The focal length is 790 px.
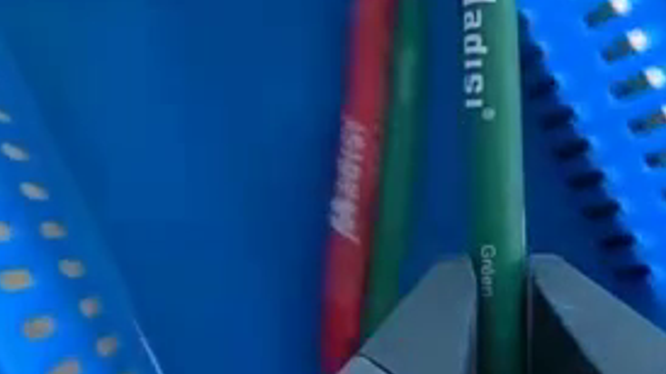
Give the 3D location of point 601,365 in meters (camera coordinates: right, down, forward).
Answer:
(0.025, 0.016, 0.071)

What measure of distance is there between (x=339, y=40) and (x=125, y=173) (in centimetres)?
4.8

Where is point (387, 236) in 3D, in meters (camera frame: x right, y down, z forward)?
(0.011, 0.010, 0.154)

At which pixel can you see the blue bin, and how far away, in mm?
(662, 154), 129 mm

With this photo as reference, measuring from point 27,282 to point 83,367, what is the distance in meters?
0.015

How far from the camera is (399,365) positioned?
73mm

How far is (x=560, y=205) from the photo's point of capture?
16.1cm

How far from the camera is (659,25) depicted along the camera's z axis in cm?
11.7

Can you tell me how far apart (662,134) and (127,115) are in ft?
0.315

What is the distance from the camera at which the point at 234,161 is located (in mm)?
154

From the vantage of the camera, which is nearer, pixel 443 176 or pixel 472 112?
pixel 472 112

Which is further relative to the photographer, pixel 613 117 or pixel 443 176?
pixel 443 176

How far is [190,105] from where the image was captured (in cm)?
15.3

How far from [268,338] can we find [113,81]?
5.6 centimetres

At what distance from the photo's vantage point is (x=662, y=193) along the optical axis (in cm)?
13.3

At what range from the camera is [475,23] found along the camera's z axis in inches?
3.97

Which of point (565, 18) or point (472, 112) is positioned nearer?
point (472, 112)

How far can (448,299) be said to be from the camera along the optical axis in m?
0.089
